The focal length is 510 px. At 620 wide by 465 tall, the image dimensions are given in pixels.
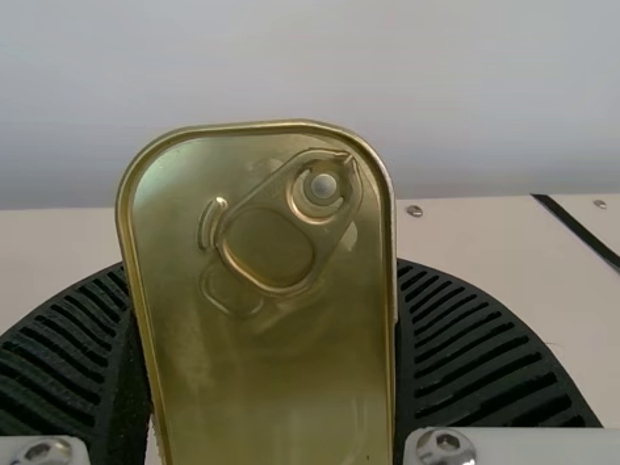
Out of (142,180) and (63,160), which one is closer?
(142,180)

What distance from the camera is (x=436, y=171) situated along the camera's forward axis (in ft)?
1.596

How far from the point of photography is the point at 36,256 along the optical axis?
0.915 feet

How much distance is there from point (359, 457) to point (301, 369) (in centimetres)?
2.2

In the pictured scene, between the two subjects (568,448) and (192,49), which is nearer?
(568,448)

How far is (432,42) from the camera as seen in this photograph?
0.395 meters

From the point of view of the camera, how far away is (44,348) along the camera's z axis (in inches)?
3.59

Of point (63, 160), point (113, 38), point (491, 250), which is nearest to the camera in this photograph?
point (113, 38)

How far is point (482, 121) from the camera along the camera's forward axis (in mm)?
468

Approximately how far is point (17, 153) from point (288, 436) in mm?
300

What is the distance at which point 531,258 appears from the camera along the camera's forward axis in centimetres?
41.1

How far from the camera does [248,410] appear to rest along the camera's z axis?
103mm

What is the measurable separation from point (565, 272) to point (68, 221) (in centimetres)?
36.7

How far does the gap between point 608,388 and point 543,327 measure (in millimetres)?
54

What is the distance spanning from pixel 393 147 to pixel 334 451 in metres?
0.371

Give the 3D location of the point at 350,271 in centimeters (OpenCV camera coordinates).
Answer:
(0.8, 0.8, 9.9)

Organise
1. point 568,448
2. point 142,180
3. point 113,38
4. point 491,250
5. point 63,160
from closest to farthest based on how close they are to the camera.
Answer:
point 568,448
point 142,180
point 113,38
point 63,160
point 491,250

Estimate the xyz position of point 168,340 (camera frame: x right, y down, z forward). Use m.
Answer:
(-0.028, 0.021, 0.100)

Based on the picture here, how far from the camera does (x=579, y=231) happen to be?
18.35 inches

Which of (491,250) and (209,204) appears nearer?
(209,204)

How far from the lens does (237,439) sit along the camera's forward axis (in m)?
0.103

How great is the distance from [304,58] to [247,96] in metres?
0.048

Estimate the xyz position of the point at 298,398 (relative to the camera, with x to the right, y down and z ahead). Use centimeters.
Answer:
(-0.2, 3.4, 10.2)
